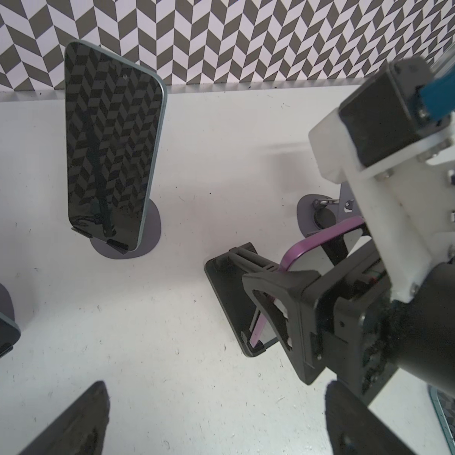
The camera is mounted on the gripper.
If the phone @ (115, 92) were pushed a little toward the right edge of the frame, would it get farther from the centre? no
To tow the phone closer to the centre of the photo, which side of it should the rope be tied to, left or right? right
